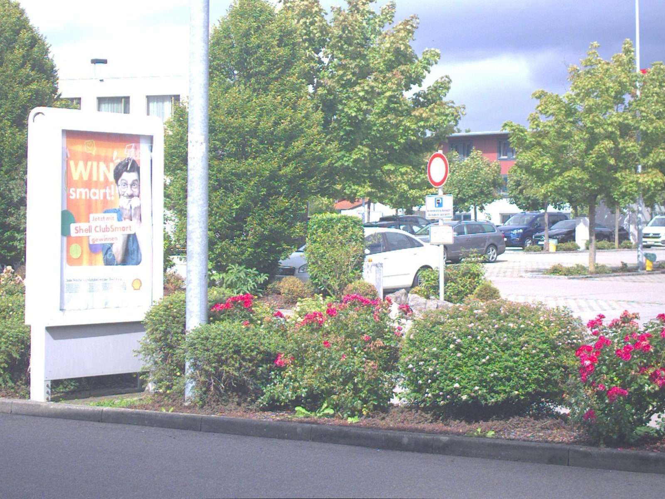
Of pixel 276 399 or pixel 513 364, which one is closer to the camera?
pixel 513 364

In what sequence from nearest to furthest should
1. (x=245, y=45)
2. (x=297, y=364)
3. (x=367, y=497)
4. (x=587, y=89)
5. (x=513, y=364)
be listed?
(x=367, y=497)
(x=513, y=364)
(x=297, y=364)
(x=245, y=45)
(x=587, y=89)

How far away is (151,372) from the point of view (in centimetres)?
1374

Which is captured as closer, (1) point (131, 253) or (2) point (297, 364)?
(2) point (297, 364)

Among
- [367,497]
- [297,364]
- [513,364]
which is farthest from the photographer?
[297,364]

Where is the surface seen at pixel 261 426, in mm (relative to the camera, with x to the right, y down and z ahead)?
(-529, 1310, 10601)

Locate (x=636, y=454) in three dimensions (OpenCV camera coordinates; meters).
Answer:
(2.00, 1.34, 9.40)

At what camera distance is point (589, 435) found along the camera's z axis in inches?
408

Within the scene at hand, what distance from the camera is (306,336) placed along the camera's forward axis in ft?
38.4

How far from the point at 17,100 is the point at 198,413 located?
2215cm

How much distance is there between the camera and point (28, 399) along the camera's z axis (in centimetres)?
1337

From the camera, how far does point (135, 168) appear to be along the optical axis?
1369cm

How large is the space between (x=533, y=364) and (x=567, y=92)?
2931 centimetres

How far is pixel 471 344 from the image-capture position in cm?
1026

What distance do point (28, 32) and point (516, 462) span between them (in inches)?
1028

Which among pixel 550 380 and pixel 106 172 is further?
pixel 106 172

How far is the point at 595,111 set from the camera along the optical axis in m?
38.5

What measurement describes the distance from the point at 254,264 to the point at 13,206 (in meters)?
7.84

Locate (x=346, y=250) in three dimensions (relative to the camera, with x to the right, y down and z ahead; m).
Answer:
(0.25, 0.01, 24.91)

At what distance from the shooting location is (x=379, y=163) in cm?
2952

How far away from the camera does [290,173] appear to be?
26399mm

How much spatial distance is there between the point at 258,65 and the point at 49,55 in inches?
318

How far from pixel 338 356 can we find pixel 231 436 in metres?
1.01
